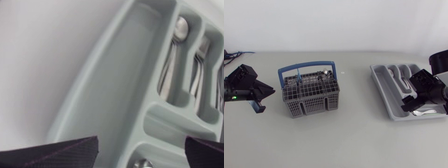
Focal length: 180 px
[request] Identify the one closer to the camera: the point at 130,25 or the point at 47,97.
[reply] the point at 47,97
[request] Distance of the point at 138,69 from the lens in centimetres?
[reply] 27.5 centimeters
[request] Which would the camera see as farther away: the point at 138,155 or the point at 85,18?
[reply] the point at 85,18
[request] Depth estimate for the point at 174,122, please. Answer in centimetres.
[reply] 23.0 centimeters
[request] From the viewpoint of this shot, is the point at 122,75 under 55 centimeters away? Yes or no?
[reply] yes
